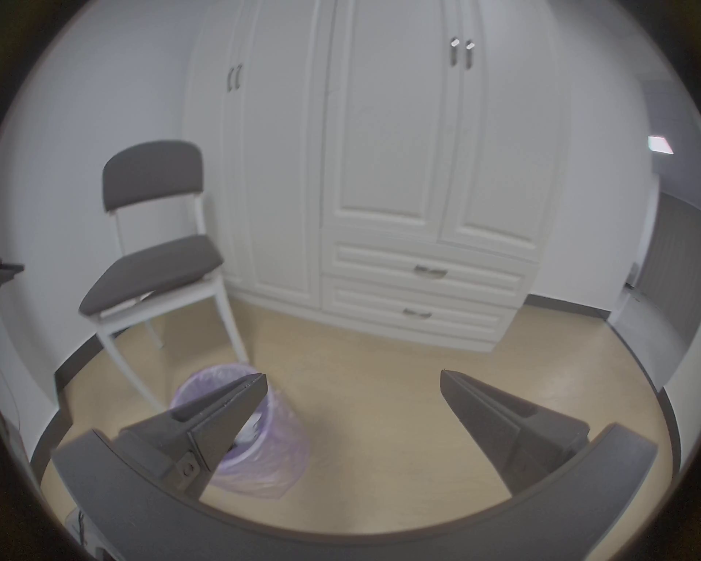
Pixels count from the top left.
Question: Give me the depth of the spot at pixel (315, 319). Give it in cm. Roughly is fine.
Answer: Roughly 88cm.

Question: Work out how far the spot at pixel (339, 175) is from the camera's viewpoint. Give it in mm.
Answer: Estimated at 555mm.

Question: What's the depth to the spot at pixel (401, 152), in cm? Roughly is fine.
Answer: Estimated at 48cm.

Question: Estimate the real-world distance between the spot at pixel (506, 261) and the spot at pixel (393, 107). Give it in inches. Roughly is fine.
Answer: Roughly 24in.

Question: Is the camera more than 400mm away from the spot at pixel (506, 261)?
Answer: Yes.

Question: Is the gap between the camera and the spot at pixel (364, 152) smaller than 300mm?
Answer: No.

